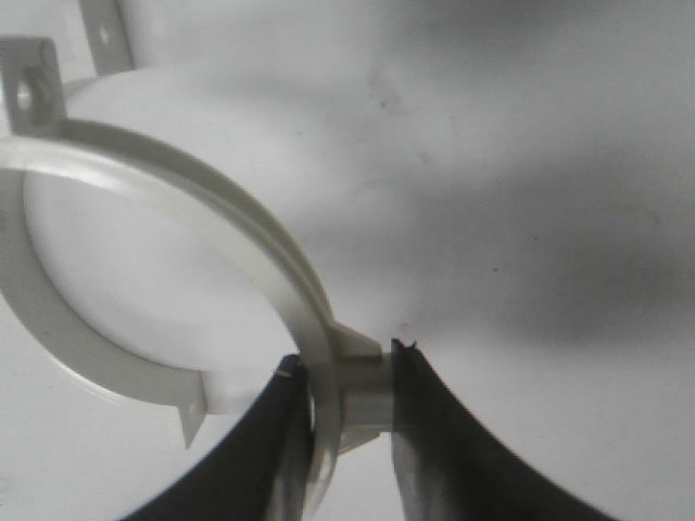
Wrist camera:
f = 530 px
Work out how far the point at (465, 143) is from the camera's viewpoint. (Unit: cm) It's about 16.3 cm away.
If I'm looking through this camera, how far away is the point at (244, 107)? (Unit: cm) 16.9 cm.
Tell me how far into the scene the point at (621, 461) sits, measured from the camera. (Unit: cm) 19.6 cm or so.
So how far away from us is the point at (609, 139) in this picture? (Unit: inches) The depth is 6.2 in.
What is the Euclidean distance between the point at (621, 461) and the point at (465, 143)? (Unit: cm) roughly 13.1 cm
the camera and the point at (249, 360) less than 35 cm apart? yes
